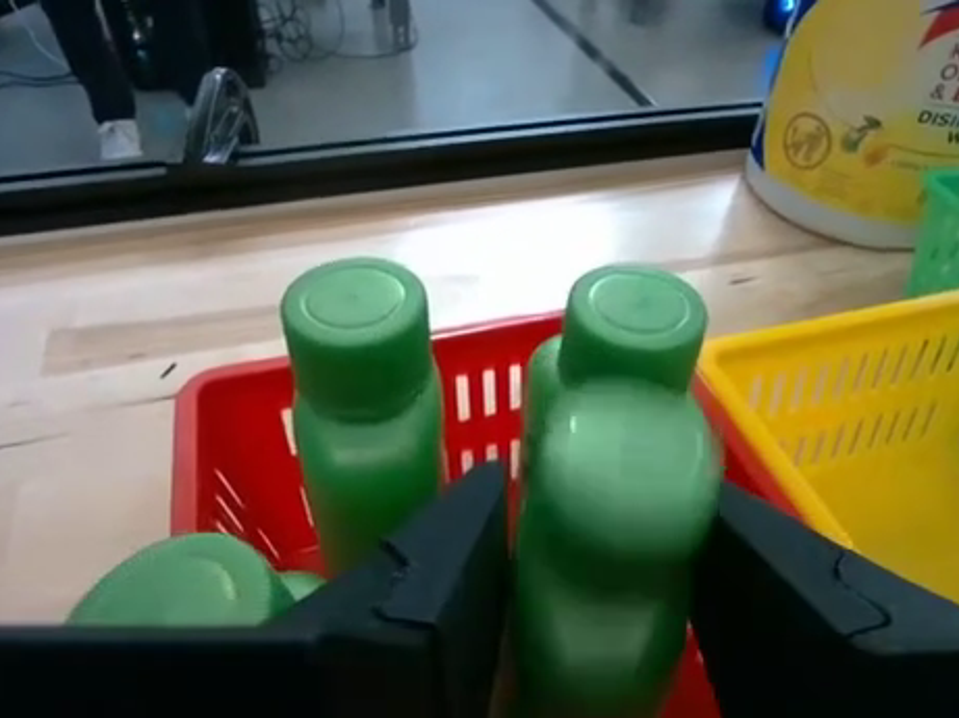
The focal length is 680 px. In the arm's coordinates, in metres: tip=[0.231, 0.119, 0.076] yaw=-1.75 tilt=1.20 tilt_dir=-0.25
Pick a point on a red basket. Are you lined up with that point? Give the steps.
Red basket: at (229, 450)
Where the gripper would land if lowered vertically: (587, 498)
Gap right in the image ≈ -0.073 m
Gap up in the image ≈ 0.036 m
Image right, in the arm's axes = (cos(yaw), sin(yaw)) = (cos(-1.75), sin(-1.75)) = (-0.178, -0.984)
Image up, in the arm's axes = (-sin(yaw), cos(yaw)) = (0.984, -0.178)
Move = gap right × image right + gap up × image up = -0.073 × (-0.178, -0.984) + 0.036 × (0.984, -0.178) = (0.048, 0.065) m
New position = tip + move = (0.231, 0.119) + (0.048, 0.065) = (0.279, 0.184) m
Distance to move = √(0.048² + 0.065²) = 0.081 m
Lined up (within 0.02 m)? 0.081 ≥ 0.02, so no
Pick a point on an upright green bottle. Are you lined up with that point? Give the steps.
Upright green bottle: at (608, 519)
Where the gripper would land if lowered vertically: (587, 498)
Gap right in the image ≈ -0.004 m
Gap up in the image ≈ -0.021 m
Image right, in the arm's axes = (cos(yaw), sin(yaw)) = (cos(-1.75), sin(-1.75)) = (-0.178, -0.984)
Image up, in the arm's axes = (-sin(yaw), cos(yaw)) = (0.984, -0.178)
Move = gap right × image right + gap up × image up = -0.004 × (-0.178, -0.984) + (-0.021) × (0.984, -0.178) = (-0.020, 0.008) m
New position = tip + move = (0.231, 0.119) + (-0.020, 0.008) = (0.211, 0.127) m
Distance to move = √((-0.020)² + 0.008²) = 0.022 m
Lined up (within 0.02 m)? 0.022 ≥ 0.02, so no
